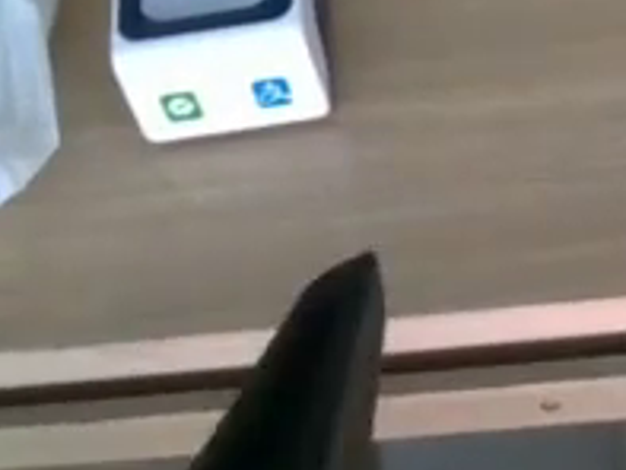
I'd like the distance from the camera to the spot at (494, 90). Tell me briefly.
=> I'd say 21.4 inches.
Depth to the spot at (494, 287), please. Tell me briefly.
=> It's roughly 18.5 inches from the lens.
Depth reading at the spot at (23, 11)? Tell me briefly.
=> The depth is 21.9 inches.
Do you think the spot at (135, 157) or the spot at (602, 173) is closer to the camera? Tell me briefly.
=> The spot at (602, 173) is in front.
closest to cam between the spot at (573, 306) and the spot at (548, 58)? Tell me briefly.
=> I'd say the spot at (573, 306).
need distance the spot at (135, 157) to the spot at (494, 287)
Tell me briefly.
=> Approximately 8.1 inches.
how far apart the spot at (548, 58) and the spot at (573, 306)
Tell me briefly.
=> My estimate is 6.2 inches.
